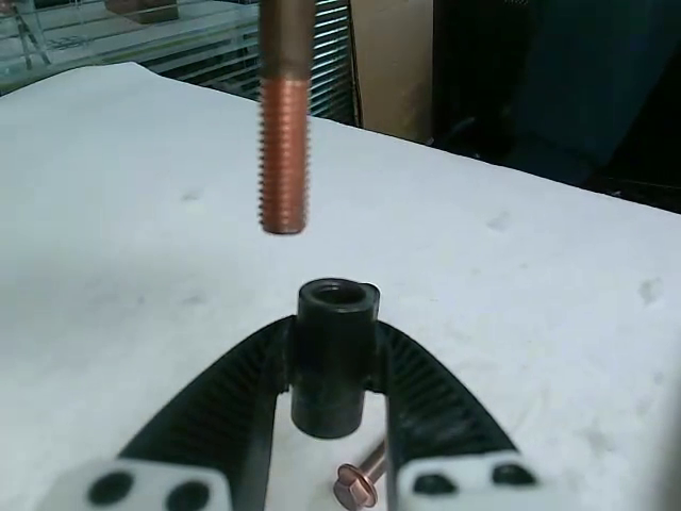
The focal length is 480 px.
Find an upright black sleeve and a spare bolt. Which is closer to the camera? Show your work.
Upright black sleeve: pixel (333, 357), depth ≈ 11.8 cm
Spare bolt: pixel (358, 483), depth ≈ 19.9 cm
Depths: 11.8 < 19.9
Answer: upright black sleeve
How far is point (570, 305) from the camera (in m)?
0.309
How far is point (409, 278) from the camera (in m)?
0.326
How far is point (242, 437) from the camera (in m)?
0.088
